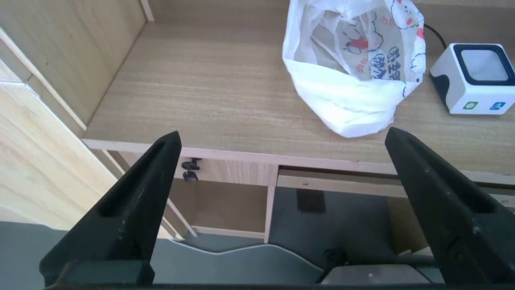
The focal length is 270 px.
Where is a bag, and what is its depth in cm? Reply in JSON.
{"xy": [355, 43], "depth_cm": 55.0}
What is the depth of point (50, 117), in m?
0.38
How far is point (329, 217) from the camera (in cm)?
107.4
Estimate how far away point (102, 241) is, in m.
0.07
